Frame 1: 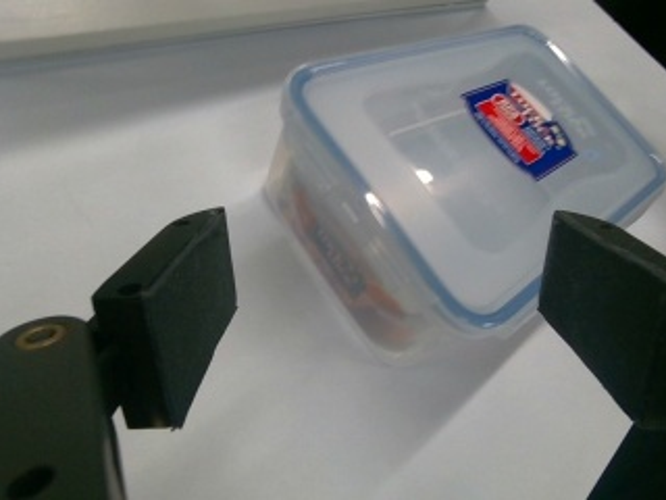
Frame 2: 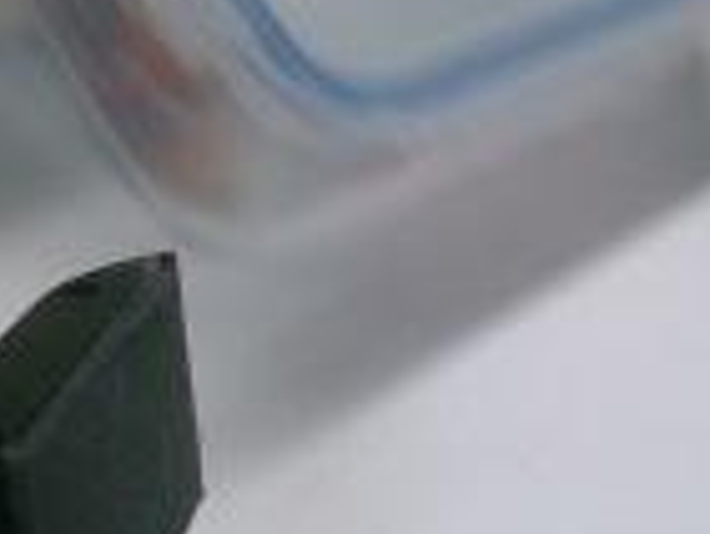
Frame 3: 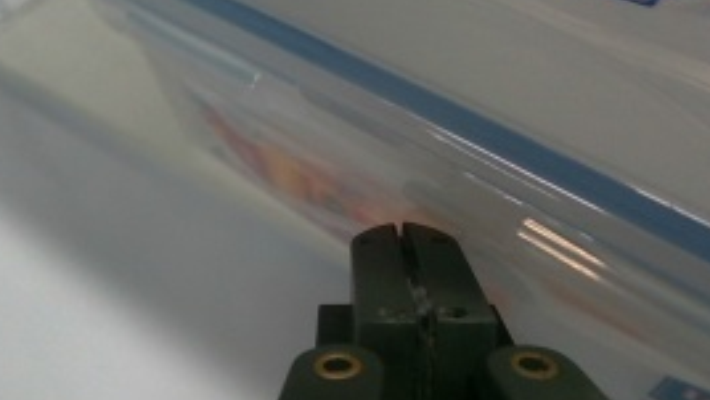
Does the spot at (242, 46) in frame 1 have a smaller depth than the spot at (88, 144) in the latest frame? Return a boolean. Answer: false
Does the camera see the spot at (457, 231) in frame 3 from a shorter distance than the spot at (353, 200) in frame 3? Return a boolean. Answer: true
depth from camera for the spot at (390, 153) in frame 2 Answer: 168 mm
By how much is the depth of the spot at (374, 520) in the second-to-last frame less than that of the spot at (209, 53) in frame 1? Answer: 67 mm
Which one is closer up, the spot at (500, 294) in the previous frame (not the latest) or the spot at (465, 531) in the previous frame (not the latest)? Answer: the spot at (465, 531) in the previous frame (not the latest)
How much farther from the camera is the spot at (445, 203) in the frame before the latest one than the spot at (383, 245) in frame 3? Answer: 138 mm
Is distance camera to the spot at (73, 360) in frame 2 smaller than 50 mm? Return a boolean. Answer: false
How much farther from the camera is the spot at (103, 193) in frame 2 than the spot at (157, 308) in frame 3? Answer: 53 mm
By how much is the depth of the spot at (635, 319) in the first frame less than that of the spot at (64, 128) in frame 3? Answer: 135 mm
